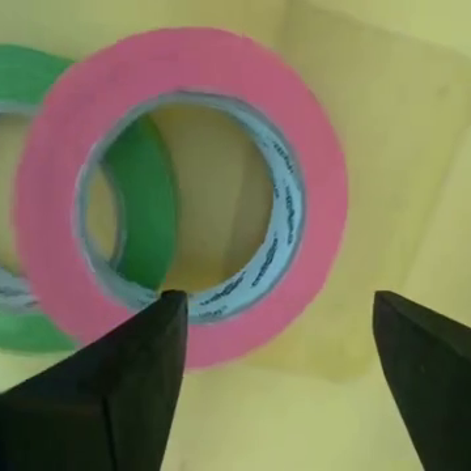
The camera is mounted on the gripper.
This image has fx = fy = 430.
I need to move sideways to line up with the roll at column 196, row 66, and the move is 2.6 centimetres left.
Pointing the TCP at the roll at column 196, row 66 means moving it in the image up.
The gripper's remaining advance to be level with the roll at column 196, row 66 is 5.2 centimetres.
